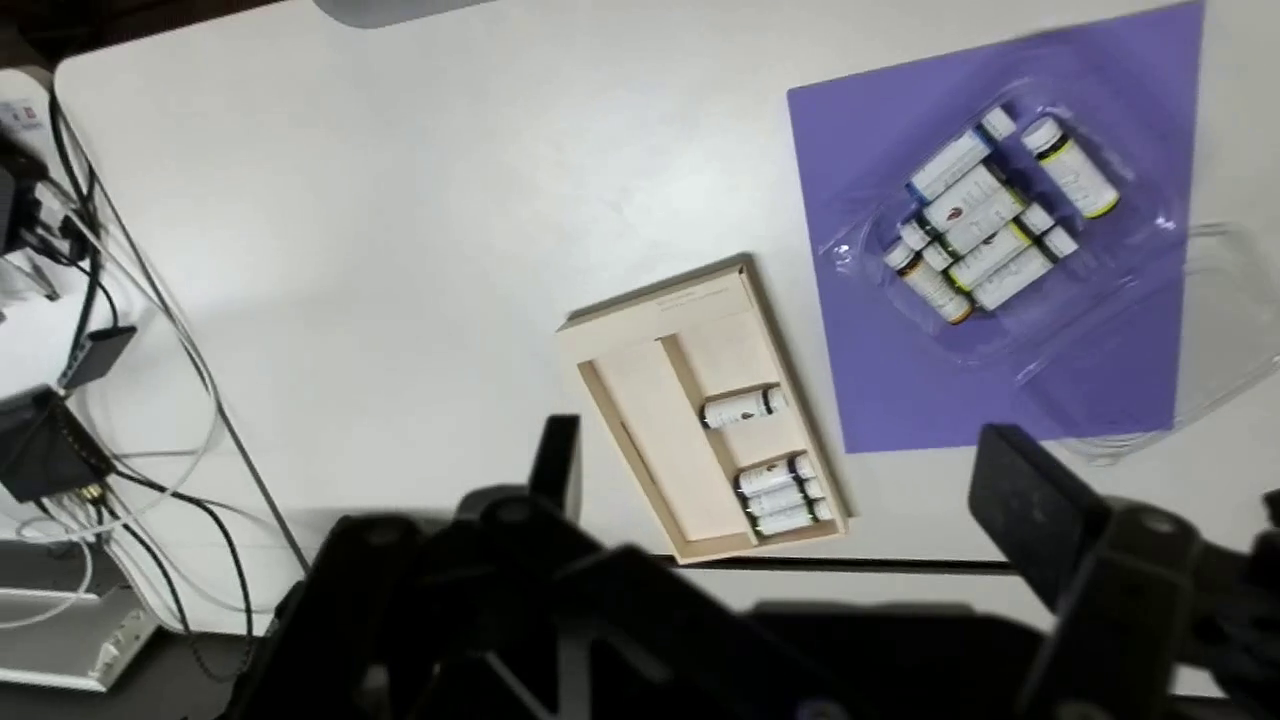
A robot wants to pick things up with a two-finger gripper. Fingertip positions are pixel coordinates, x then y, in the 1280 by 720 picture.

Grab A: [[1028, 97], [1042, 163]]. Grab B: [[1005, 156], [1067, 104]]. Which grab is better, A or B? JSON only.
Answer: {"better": "B", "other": "finger_hits_object"}

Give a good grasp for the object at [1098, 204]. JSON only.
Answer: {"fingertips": [[1040, 188], [1098, 146]]}

